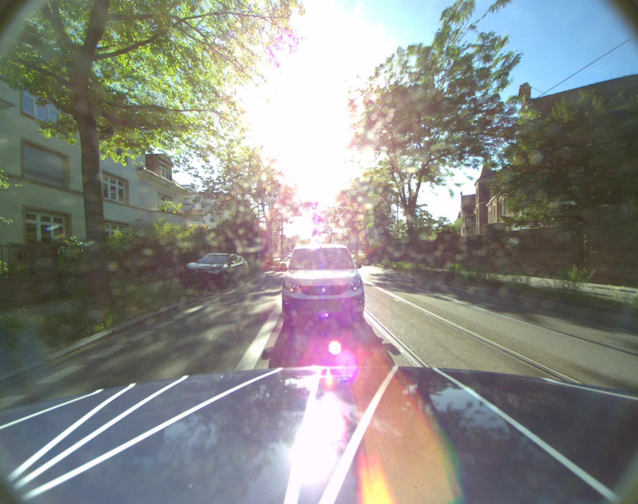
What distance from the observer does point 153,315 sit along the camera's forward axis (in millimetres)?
6009

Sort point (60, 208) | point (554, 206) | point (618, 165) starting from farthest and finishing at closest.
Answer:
1. point (554, 206)
2. point (60, 208)
3. point (618, 165)

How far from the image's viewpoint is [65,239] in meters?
12.3

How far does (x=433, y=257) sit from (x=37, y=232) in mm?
26816

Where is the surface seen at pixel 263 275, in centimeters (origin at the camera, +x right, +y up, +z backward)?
(-436, -158, -1724)

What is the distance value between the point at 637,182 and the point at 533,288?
1069 centimetres

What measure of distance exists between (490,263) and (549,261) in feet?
10.0

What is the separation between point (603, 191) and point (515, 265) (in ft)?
25.6

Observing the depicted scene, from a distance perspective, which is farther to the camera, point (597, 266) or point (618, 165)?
point (618, 165)

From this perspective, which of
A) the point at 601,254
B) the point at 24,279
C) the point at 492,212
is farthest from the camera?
the point at 492,212

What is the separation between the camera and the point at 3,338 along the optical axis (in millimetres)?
4018

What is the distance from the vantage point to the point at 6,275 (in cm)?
649

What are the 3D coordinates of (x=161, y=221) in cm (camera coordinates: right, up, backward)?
(-1333, 273, -1876)

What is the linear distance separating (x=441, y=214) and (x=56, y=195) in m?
86.1

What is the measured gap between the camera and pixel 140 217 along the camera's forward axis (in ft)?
57.8

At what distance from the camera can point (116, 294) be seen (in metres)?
6.42

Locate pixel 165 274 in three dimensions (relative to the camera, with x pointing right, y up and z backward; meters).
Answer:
(-8.76, -1.10, -12.64)

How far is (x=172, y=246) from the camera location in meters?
14.3

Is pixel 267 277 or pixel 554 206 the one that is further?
pixel 554 206

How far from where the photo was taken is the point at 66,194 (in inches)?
483

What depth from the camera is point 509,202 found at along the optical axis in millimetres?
17872

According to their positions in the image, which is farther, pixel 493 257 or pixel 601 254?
pixel 493 257

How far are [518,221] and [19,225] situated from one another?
28.8 m
